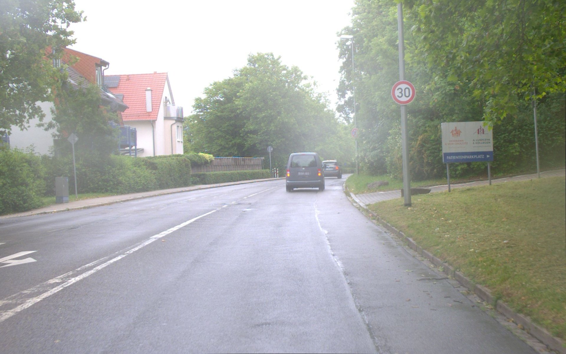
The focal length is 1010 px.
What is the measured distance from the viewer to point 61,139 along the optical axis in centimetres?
5570

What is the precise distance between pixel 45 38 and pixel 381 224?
11.4m

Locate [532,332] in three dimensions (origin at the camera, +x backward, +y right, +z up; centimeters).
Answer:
(-902, 225, -141)

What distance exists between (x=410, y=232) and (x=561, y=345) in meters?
11.0

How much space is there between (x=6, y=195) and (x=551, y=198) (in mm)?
24092

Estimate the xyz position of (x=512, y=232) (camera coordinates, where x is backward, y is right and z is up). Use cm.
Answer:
(-1591, 364, -93)

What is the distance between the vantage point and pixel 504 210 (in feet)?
68.7

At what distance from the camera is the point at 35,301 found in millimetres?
11218

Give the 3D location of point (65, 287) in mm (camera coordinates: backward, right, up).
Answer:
(-12223, -2615, -1374)

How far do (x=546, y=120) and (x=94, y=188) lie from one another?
24.2 meters

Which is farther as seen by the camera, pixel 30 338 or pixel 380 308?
pixel 380 308

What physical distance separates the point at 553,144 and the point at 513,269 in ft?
92.1

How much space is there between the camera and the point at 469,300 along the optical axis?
11057 millimetres

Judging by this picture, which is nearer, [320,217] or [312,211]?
[320,217]

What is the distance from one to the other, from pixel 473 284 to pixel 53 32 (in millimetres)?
19331

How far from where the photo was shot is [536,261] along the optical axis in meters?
12.2

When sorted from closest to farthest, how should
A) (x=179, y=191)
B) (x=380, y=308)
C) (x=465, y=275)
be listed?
1. (x=380, y=308)
2. (x=465, y=275)
3. (x=179, y=191)

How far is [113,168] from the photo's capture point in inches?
2072

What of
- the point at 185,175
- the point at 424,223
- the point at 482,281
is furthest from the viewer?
the point at 185,175

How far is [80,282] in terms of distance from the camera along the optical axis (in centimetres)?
1283

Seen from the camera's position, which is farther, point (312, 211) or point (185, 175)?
point (185, 175)

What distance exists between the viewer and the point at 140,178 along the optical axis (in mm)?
55084

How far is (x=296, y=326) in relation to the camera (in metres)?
9.26
